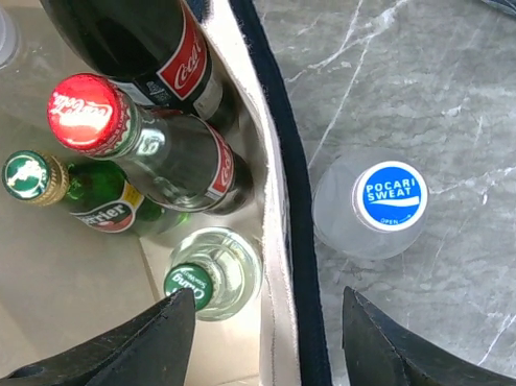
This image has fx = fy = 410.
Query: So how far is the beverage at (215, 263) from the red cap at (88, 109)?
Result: I'd say 0.119 m.
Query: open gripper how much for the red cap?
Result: Close to 0.028 m.
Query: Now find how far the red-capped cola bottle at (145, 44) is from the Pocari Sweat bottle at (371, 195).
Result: That's roughly 0.131 m.
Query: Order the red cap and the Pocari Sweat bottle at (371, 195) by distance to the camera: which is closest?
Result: The red cap.
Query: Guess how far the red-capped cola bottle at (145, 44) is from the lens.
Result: 0.197 m or so.
